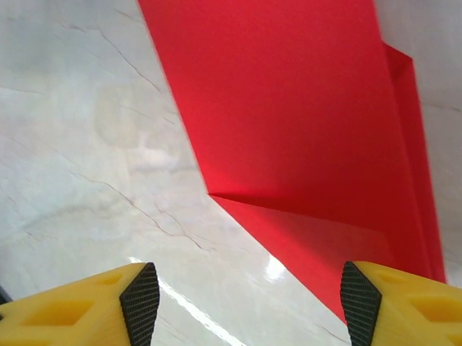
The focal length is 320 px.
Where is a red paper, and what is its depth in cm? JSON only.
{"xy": [299, 107], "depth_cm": 10.4}
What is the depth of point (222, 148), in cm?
13.9
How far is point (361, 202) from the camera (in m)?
0.10
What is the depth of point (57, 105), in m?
0.21
